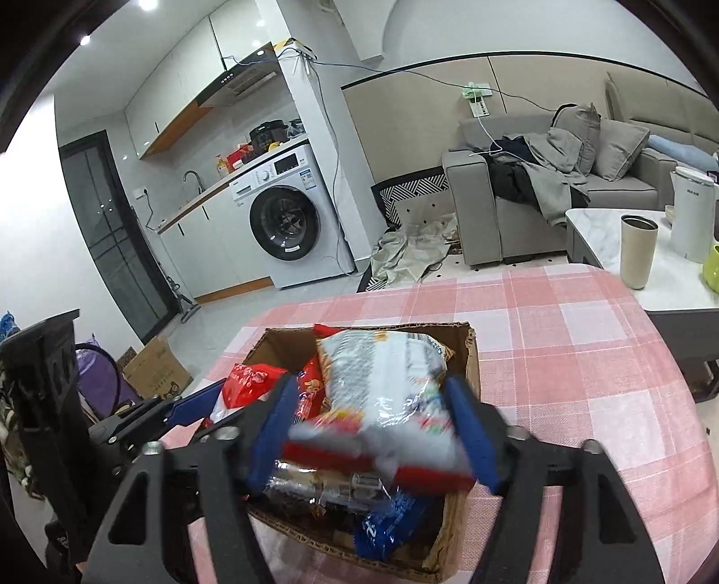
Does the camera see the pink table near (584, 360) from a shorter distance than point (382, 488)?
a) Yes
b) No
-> b
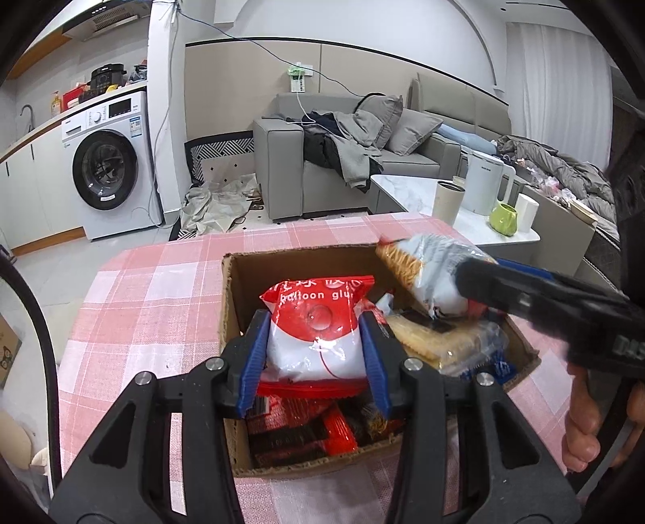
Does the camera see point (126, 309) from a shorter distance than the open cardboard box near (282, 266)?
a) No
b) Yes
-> a
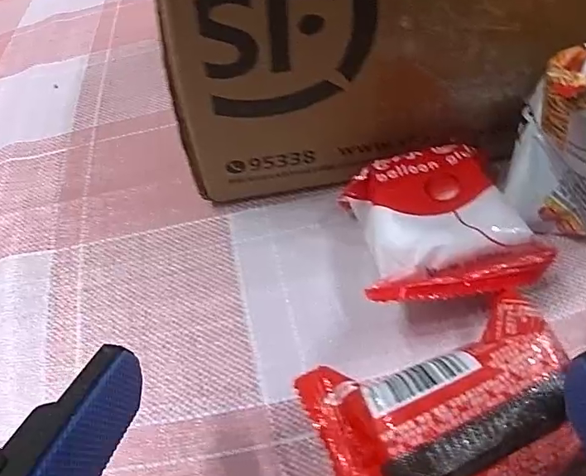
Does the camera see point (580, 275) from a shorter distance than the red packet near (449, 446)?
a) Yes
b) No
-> b
